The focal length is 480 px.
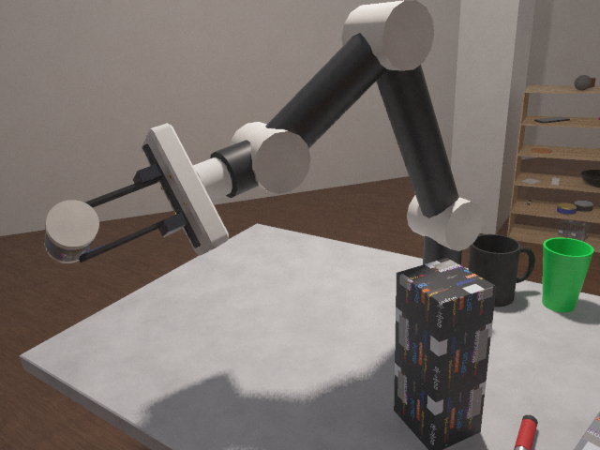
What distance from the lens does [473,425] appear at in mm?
561

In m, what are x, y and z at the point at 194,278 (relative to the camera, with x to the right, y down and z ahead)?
(-0.214, 0.109, 0.973)

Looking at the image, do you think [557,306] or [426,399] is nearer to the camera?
[426,399]

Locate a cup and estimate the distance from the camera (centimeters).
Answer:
[563,272], 75.4 centimeters

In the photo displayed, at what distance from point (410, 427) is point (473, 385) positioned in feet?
0.331

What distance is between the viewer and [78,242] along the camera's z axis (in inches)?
16.89

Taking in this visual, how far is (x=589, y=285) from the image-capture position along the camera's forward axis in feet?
6.746

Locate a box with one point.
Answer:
[442, 351]

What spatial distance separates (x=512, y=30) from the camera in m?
2.183

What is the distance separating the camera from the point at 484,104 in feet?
7.749

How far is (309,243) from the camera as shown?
109.8 centimetres

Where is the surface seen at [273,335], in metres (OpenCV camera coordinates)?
(-0.043, 0.179, 0.779)

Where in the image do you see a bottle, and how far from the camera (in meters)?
(70, 231), 0.428 meters

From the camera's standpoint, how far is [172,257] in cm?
257.2

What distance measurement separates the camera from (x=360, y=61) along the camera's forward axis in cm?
57.1

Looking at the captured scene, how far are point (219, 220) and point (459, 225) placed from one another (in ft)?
1.202

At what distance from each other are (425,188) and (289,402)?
35.0 cm

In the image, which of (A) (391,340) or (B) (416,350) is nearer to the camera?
(B) (416,350)

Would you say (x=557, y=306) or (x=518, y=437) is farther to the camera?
(x=557, y=306)

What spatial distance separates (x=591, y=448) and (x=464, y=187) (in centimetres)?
222.6

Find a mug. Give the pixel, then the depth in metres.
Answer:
(500, 264), 0.782 metres
